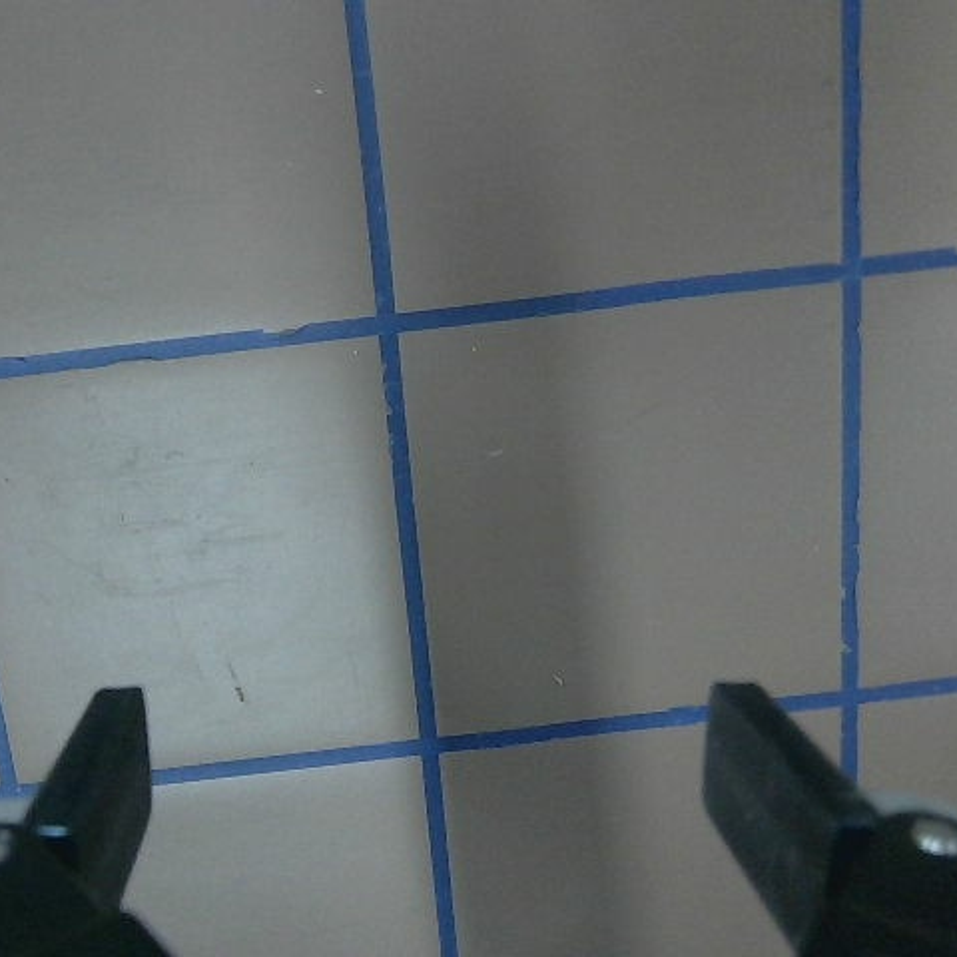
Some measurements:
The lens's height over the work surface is 18.8 in.
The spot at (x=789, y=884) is 14.8 in above the work surface.
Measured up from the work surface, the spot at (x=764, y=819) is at 14.6 in.
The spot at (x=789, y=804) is 14.8 in above the work surface.
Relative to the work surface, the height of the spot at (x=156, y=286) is 0.0 in.
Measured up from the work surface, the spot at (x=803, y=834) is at 14.9 in.
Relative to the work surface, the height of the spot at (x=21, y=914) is 15.6 in.
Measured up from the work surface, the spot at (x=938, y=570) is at 0.0 in.
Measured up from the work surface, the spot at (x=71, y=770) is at 14.5 in.
